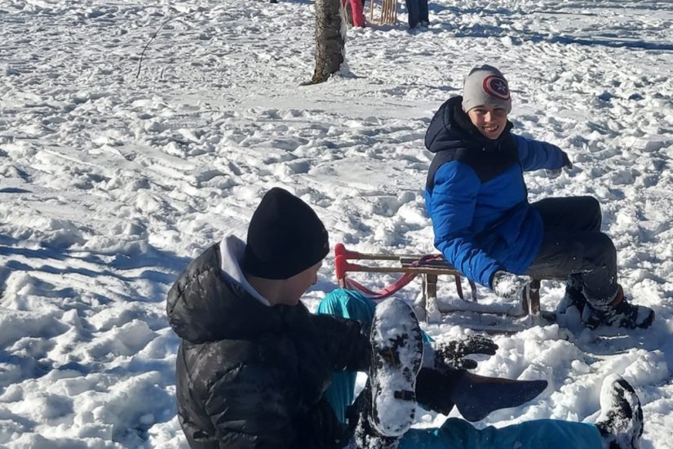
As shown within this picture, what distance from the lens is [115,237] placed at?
4984mm

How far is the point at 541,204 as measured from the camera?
3939 millimetres

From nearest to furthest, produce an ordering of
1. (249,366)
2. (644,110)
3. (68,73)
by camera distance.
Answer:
(249,366)
(644,110)
(68,73)

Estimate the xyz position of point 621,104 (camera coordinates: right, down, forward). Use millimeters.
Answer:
(2779, -1167, 7777)

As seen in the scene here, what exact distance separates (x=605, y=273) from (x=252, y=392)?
2.20 meters

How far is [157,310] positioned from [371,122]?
3893 mm

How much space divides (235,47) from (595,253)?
8.71 m

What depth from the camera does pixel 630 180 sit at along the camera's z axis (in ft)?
19.3

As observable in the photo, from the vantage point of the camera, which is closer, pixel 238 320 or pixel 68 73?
pixel 238 320

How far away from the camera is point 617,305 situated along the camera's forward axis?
12.5ft

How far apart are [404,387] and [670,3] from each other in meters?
14.0

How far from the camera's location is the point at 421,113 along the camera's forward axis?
7781 millimetres

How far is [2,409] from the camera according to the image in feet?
10.7

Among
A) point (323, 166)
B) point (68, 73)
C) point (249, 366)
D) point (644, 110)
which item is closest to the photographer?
point (249, 366)

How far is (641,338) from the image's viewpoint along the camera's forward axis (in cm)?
379

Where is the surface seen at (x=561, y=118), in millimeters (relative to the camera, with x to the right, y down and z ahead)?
(2083, -977, 7371)

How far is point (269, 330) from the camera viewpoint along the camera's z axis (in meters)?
2.15

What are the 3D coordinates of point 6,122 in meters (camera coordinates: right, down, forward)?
(-3.17, -0.98, 7.63)

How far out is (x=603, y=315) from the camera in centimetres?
382

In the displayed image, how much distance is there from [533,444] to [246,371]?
3.12 ft

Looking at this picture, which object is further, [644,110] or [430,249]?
[644,110]

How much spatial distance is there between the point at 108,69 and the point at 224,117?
3.03 meters

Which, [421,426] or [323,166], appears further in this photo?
[323,166]
